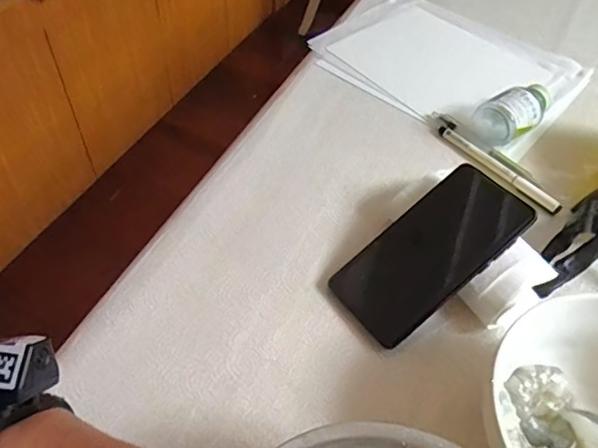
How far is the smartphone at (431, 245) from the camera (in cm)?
42.7
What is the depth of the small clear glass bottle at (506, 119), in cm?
54.9
